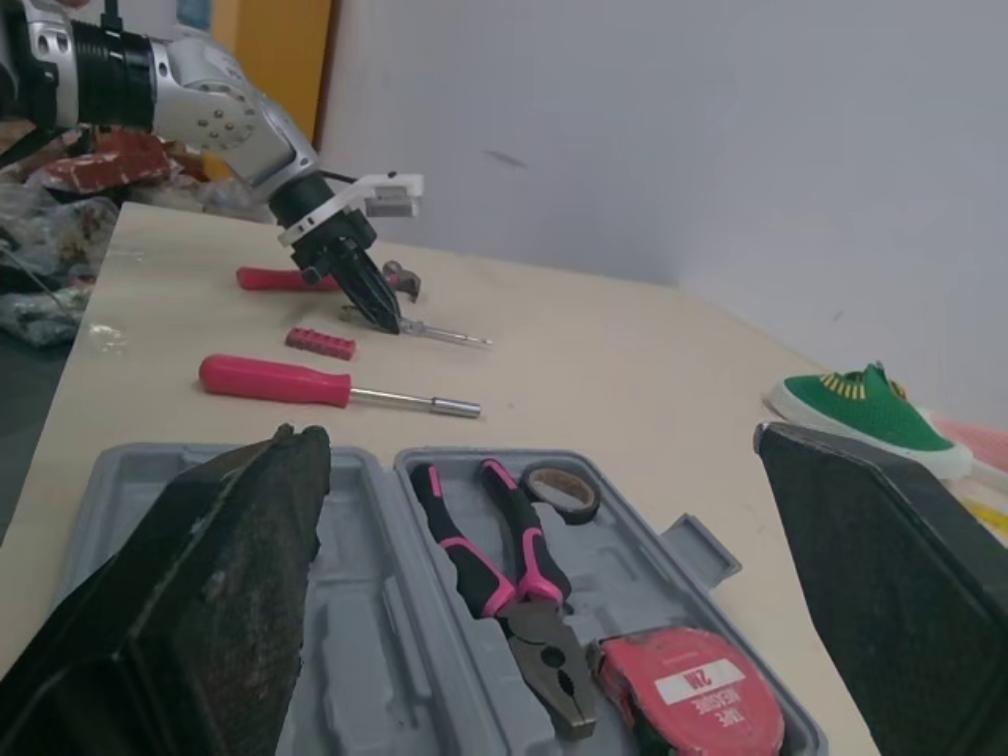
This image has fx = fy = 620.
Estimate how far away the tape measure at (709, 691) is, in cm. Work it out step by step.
Actual size: about 6.2 cm
Endpoints: (604, 691), (770, 691)
Size in pixels = 770 - 604 = 166 px
Depth = focal length * actual size / size in pixels = 620 * 6.2 / 166 = 23.2 cm
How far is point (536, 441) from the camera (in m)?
0.404
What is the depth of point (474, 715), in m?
0.194
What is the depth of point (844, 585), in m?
0.075
